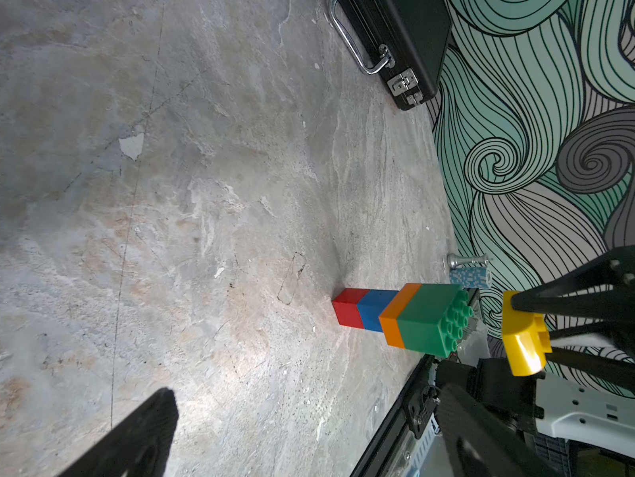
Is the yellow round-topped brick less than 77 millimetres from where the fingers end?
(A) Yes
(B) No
(B) No
